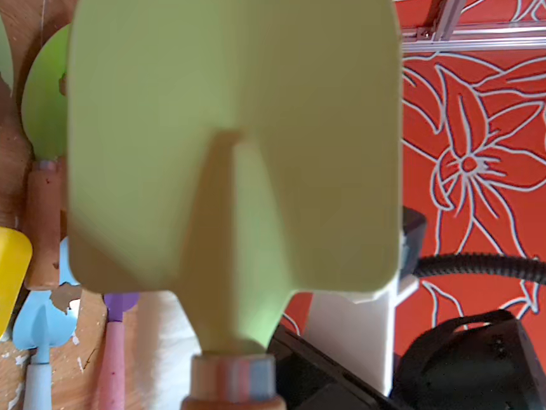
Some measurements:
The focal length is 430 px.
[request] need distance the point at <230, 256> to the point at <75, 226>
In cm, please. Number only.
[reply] 3.0
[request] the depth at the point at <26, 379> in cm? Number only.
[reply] 29.7
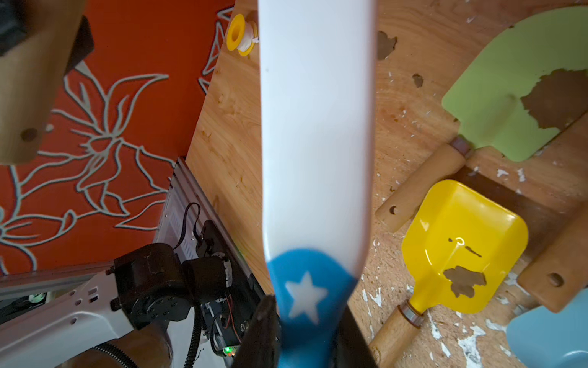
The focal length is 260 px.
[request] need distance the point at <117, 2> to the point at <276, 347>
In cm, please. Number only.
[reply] 57.1
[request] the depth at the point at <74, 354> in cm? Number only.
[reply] 31.0
